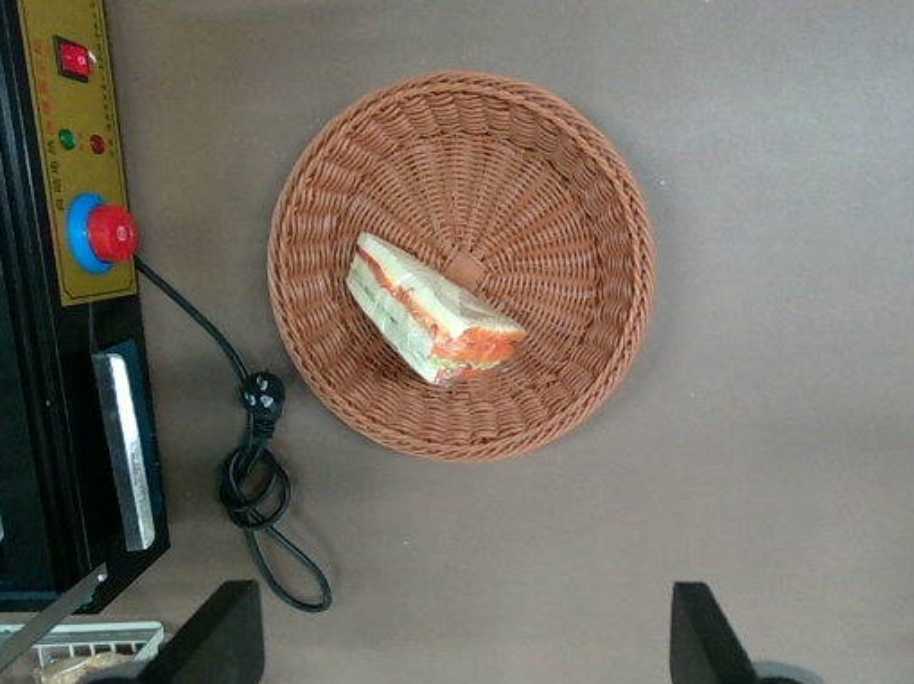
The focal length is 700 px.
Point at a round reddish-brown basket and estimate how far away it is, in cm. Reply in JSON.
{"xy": [473, 171], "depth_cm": 54.7}
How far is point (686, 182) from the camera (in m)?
0.565
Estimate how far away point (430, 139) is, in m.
0.544
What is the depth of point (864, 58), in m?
0.545
